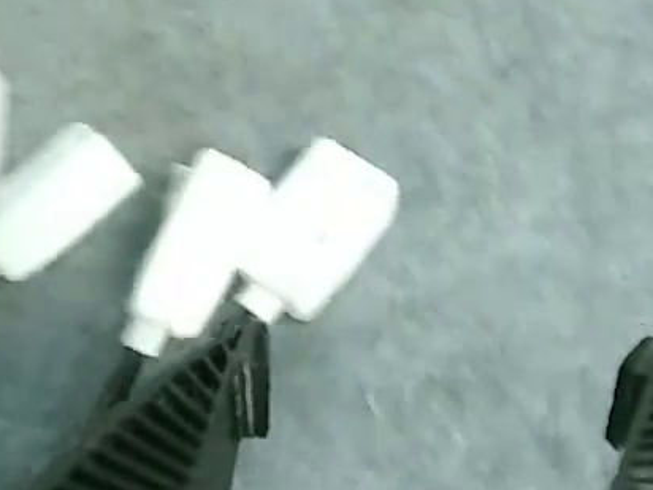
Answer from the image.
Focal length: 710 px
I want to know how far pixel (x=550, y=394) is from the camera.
206 millimeters
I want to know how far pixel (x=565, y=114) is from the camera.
237 millimeters
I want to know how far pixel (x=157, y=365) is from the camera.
214 millimeters
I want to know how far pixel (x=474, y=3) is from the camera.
256 millimeters
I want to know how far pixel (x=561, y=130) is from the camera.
235 millimeters
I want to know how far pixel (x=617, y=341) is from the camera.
210 millimeters
